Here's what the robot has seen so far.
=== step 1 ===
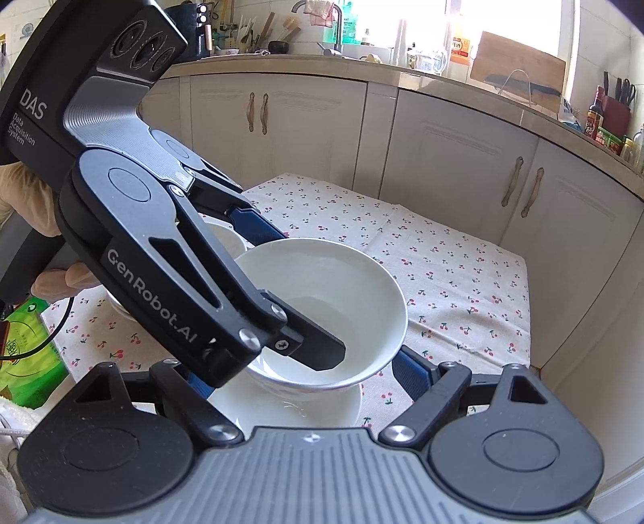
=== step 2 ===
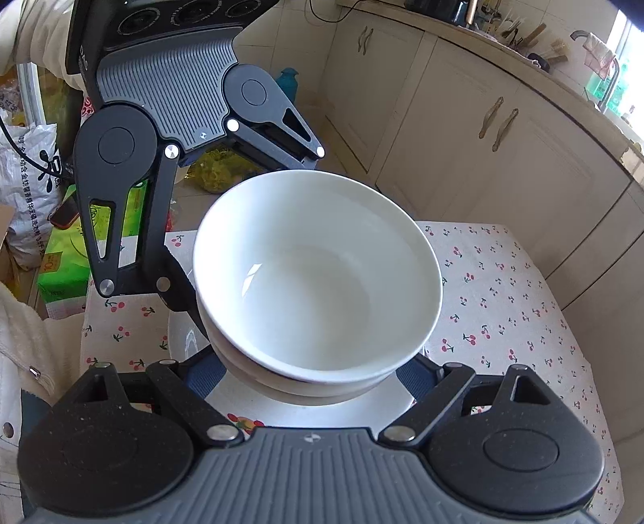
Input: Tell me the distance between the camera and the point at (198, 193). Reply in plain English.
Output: The point at (198, 193) sits about 108.1 cm away.
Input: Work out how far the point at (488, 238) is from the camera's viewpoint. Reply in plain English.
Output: About 40.0 cm from the camera.
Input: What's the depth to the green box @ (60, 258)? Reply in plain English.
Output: Approximately 45.0 cm.
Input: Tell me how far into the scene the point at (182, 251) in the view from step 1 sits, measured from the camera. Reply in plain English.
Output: Depth: 8.1 cm.
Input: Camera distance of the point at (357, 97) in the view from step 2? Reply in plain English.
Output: Estimated at 121.8 cm.
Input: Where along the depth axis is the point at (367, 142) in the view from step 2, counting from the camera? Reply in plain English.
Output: 120.8 cm, roughly.
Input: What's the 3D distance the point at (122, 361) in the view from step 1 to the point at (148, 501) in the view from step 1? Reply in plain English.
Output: Best guess: 29.4 cm.
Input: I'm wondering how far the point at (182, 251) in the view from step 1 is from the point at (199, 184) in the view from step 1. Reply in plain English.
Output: Approximately 8.3 cm.
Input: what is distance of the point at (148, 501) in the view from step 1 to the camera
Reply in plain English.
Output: Roughly 3.3 cm from the viewpoint.
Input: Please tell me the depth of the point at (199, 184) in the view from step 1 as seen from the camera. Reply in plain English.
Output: 14.8 cm, roughly.
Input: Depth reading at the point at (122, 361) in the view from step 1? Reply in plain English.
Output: 26.3 cm.
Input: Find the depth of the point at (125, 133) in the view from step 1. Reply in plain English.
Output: It's 10.2 cm away.
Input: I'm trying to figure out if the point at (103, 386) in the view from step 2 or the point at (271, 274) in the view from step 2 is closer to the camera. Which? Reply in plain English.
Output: Closer: the point at (103, 386) in the view from step 2
